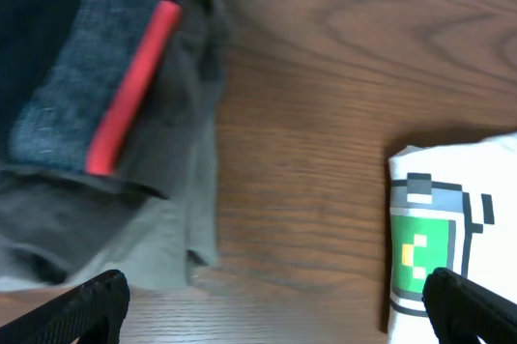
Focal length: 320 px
> Estimate how much forward motion is left before the fingertips draw even with the cloth near (484,209). In inches, please. Reply in plain English.
Along where the gripper points, the separation between its tips and the cloth near (484,209) is 7.4 inches.
> how far left-right is the cloth near (484,209) relative to the hand
In inches, please. Reply in plain English.
Measured sideways from the fingers, the position of the cloth near (484,209) is 7.9 inches to the right.
